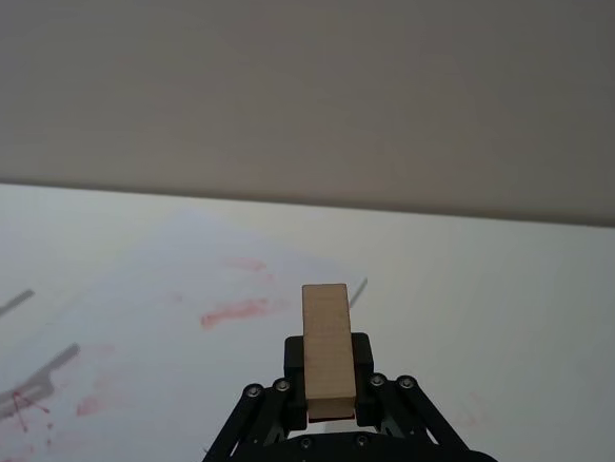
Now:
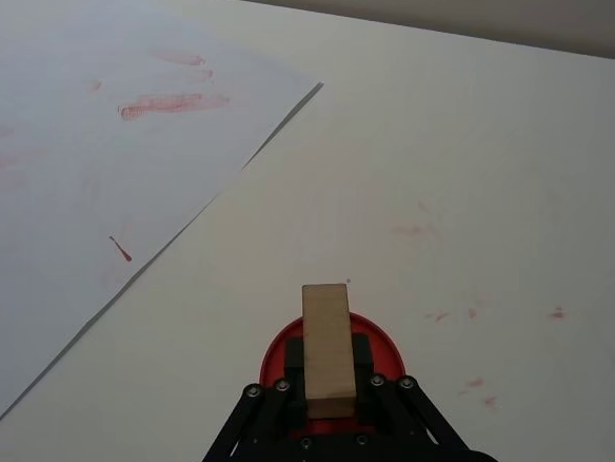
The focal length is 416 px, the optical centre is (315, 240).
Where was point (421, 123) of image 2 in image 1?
[459, 308]
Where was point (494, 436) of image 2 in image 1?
out of view
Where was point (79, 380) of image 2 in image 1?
out of view
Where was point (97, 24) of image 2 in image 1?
[174, 240]
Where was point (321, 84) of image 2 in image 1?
[366, 280]
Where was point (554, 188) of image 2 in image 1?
[592, 363]
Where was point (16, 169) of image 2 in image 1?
[119, 385]
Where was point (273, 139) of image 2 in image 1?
hidden
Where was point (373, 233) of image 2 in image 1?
hidden
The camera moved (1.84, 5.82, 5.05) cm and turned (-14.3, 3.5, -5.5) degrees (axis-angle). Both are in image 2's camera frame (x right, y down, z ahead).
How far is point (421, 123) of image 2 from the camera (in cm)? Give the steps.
Same point in image 1: (459, 308)
Lens distortion: small
Without the rotation = (459, 308) rotated by (14.3, -3.5, 5.5) degrees = (427, 215)
Shift in y = 215 - 123 = 92 px
Pixels from centre = 215 - 240 = -25 px
Depth = (focal length · move down - pixels from centre · move ahead) / shift = (416 · 5.82 - (-25) · 5.05) / 92 = (2421.12 - (-126.25)) / 92 = 2547.37 / 92 = 27.7 cm
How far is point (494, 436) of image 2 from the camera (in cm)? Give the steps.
Same point in image 1: out of view, so can't triangulate
Estimated depth ≈ 18.0 cm
